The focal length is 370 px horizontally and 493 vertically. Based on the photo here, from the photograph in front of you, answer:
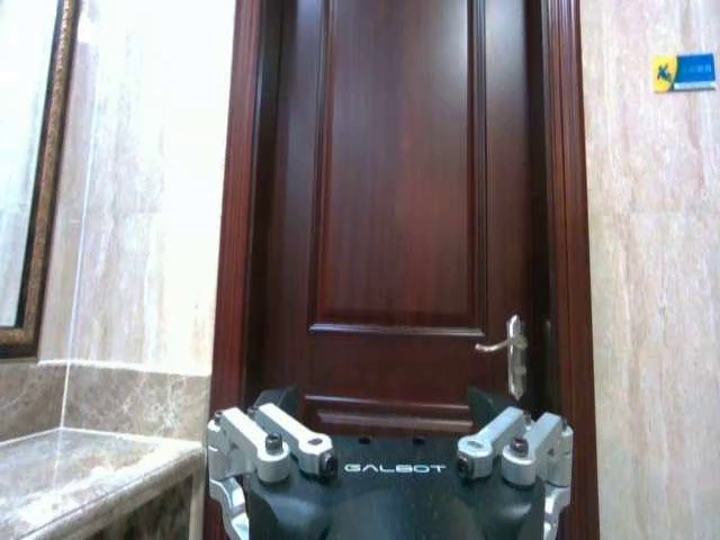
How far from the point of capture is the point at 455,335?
3.036 feet

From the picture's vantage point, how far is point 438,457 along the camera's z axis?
5.32 inches

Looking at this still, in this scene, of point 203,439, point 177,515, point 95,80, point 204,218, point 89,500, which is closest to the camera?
point 89,500

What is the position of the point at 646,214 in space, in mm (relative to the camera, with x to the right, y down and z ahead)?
(629, -100, 816)

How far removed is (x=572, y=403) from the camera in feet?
2.515

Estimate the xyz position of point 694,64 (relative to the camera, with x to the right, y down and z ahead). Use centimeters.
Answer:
(76.1, -36.3, 84.5)

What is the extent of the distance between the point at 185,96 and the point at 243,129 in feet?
0.681

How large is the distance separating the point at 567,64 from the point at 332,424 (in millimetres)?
873

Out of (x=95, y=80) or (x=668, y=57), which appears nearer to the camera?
(x=668, y=57)

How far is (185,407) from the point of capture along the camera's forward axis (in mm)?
860

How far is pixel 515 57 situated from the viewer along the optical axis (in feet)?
3.267

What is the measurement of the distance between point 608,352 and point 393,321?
48.4 centimetres

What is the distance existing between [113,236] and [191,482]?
0.522 metres

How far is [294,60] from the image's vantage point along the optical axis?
1.070m

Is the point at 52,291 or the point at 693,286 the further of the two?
the point at 52,291

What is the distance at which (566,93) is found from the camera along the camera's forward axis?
0.855 meters

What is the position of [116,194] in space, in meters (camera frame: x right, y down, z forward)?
(-0.669, -0.160, 0.969)

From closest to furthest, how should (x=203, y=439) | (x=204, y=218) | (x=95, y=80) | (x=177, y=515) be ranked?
(x=177, y=515), (x=203, y=439), (x=204, y=218), (x=95, y=80)

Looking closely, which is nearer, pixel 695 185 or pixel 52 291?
pixel 695 185

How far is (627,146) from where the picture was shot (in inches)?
33.00

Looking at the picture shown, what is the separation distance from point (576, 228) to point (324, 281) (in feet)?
2.002

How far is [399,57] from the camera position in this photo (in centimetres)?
103.7

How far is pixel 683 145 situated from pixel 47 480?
1365 millimetres
